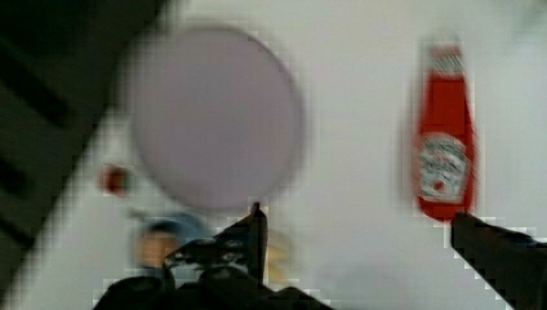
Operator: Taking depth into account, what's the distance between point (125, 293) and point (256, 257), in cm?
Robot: 3.7 cm.
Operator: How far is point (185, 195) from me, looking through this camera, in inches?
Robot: 18.8 in.
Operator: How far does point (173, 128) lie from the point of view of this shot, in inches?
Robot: 18.4 in.
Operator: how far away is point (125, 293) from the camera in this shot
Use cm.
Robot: 9.3 cm.
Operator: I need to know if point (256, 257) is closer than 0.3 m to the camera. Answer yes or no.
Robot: Yes.
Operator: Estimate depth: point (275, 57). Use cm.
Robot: 47.3 cm.
